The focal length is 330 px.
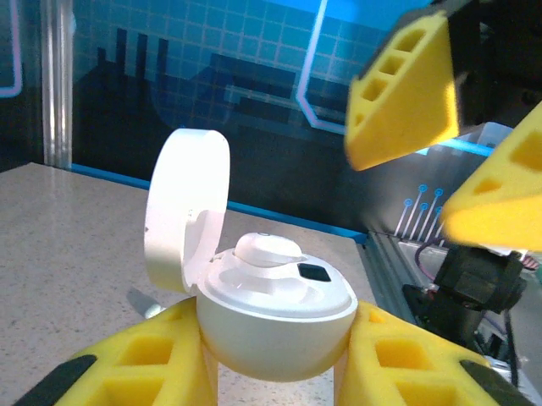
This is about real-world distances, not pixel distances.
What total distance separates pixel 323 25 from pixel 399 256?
0.476 meters

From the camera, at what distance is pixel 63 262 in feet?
1.400

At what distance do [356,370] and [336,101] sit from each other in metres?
0.662

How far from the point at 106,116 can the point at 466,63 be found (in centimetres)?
74.1

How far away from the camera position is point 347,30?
62.2 centimetres

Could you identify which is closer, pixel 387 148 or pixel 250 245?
pixel 250 245

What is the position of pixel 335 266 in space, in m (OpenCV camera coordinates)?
(0.113, 0.112, 0.572)

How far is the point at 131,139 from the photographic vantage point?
73.2 centimetres

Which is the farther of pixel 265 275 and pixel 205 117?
pixel 205 117

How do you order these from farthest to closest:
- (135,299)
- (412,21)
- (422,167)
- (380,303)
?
(422,167), (380,303), (135,299), (412,21)

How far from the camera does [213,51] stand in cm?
65.4

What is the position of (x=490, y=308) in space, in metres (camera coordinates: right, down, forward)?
(0.262, 0.126, 0.388)

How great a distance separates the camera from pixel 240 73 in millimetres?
665

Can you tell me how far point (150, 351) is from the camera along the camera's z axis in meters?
0.069

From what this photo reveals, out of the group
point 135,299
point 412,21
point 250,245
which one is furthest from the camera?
point 135,299

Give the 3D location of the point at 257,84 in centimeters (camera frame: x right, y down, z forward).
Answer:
(-2.8, -24.1, 66.9)

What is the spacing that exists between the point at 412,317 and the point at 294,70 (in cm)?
49.4

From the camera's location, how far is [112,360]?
60 mm

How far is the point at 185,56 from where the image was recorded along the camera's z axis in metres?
0.662

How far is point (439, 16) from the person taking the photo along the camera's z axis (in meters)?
0.128

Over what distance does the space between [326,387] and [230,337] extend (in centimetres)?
32.4

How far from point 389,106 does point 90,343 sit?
349mm

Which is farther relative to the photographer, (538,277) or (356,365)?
(538,277)
